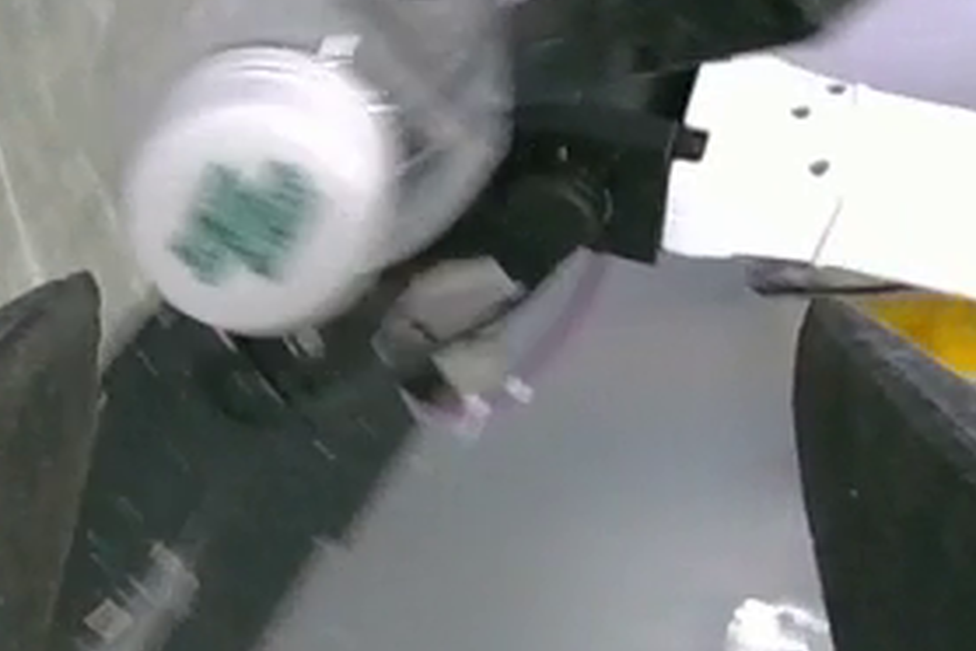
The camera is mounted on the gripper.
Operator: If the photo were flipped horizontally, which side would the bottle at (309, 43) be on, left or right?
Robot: Right
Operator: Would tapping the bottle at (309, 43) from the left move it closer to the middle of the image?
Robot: Yes
